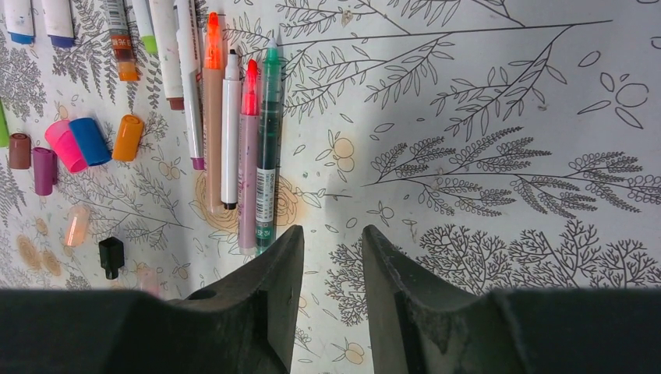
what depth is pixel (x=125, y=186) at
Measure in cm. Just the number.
24.1
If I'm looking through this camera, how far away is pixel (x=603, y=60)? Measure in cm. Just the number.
11.0
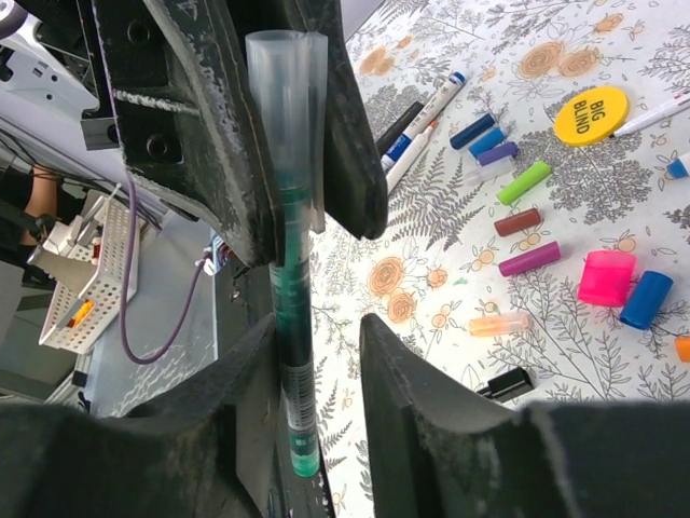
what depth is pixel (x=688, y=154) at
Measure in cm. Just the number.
28.5
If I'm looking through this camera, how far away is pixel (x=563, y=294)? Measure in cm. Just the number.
30.9
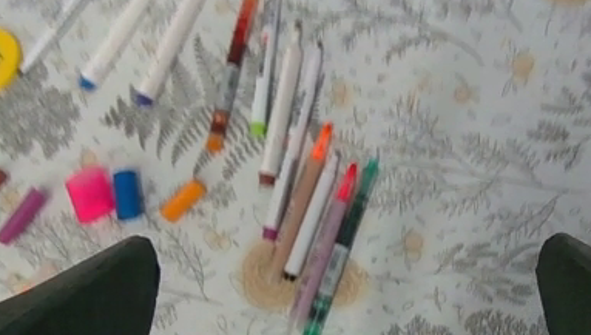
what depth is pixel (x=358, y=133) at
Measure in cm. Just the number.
42.4
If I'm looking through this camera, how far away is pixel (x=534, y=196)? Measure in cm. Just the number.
38.8
